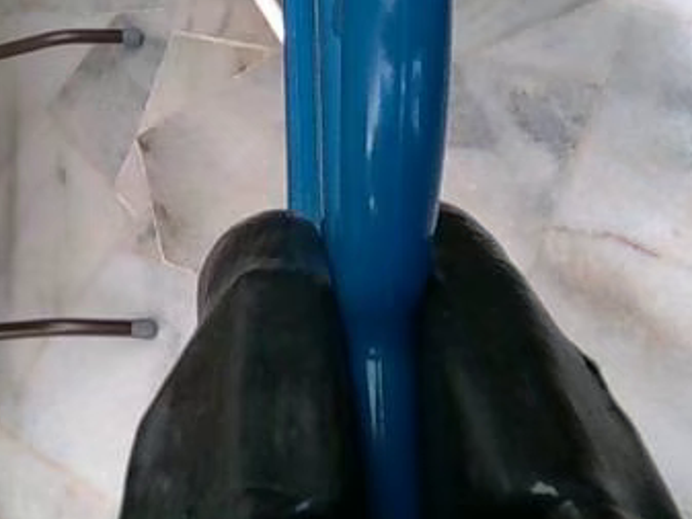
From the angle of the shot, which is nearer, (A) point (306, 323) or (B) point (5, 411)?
(A) point (306, 323)

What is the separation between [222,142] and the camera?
3.456ft

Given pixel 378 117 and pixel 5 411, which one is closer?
pixel 378 117

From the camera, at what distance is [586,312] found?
2.565 feet

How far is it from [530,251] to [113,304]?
54.3 centimetres

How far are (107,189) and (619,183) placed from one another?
68.1 centimetres

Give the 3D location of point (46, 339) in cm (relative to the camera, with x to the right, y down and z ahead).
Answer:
(-41.5, 11.0, 110.8)

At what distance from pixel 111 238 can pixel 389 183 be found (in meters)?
1.081

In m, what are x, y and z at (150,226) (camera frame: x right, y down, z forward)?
(-0.260, -0.044, 1.070)

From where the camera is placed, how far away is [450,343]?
0.067m

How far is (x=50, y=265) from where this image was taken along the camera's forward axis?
3.742ft

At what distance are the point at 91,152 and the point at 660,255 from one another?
2.577 ft

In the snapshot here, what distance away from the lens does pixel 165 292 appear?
1026 mm

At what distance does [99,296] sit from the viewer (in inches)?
42.41

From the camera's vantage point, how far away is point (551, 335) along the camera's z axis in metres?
0.068

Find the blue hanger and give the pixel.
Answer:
[372, 25]

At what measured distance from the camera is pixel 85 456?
1020mm

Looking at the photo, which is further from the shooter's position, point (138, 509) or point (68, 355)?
point (68, 355)
